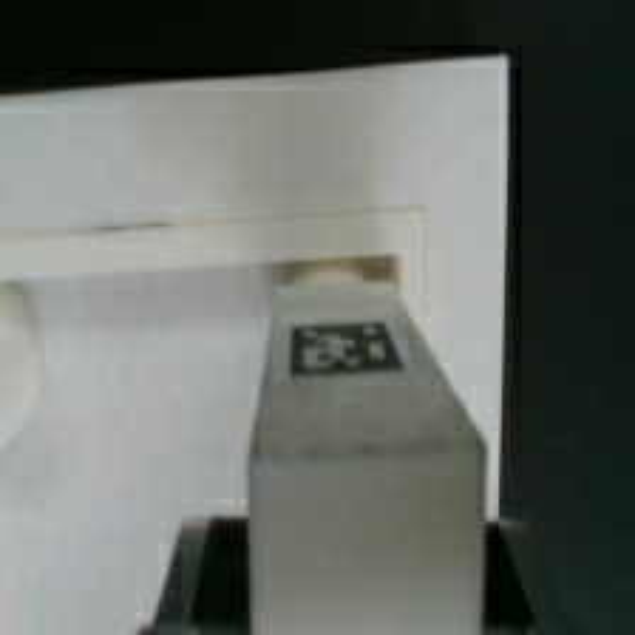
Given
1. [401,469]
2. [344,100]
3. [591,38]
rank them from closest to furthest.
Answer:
1. [401,469]
2. [344,100]
3. [591,38]

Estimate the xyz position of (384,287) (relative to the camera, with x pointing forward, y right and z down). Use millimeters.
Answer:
(118, 16, -4)

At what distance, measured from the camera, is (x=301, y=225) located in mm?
117

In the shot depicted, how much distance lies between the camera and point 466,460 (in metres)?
0.061

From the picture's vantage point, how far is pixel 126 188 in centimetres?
11.8

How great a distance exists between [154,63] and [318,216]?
0.209 ft

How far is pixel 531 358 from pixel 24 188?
15.5cm

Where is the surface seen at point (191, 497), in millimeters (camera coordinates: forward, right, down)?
(159, -46, 37)

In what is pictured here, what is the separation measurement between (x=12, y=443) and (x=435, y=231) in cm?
14.9

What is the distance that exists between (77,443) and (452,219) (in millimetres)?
132

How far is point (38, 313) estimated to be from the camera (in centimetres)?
15.1

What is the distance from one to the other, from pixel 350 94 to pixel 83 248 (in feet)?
0.246

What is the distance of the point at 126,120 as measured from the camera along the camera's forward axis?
0.379ft

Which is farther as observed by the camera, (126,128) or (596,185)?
(596,185)

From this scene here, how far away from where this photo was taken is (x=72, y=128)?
0.382ft

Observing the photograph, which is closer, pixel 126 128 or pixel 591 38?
pixel 126 128

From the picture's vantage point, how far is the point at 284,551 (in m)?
0.062

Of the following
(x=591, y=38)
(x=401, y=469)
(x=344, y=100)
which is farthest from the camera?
(x=591, y=38)

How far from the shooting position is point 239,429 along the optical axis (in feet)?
0.508

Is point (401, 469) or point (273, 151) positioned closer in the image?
point (401, 469)

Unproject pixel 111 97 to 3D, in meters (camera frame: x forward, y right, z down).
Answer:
(0.115, -0.054, -0.031)

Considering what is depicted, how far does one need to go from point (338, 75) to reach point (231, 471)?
8.7 cm

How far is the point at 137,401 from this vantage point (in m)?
0.154
